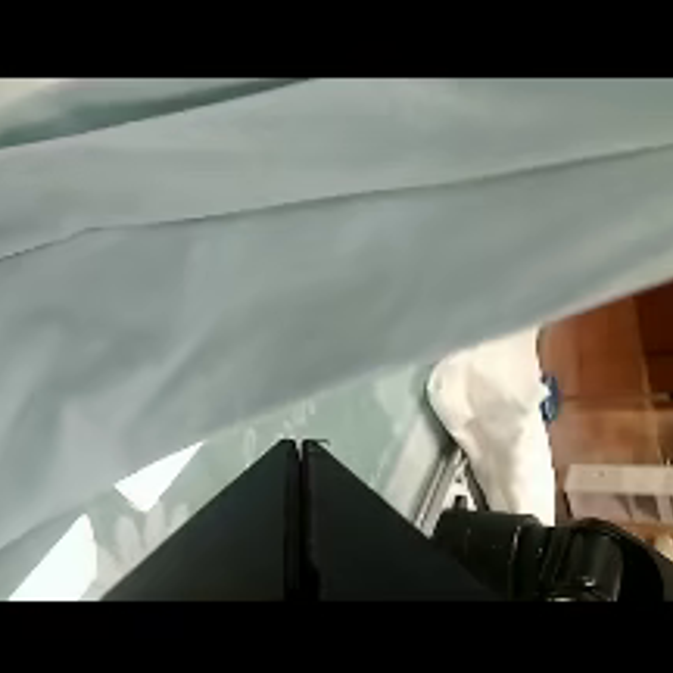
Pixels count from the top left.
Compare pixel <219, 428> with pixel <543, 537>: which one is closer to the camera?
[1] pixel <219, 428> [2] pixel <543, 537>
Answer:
[1]
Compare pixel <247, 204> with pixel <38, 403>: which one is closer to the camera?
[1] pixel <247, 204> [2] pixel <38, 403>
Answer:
[2]
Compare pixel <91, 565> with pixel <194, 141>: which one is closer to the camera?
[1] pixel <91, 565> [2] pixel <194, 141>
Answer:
[1]
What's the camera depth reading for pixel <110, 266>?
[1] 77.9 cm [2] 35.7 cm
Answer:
[2]
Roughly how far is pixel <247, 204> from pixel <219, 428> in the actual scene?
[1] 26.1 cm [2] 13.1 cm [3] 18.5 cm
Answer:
[2]
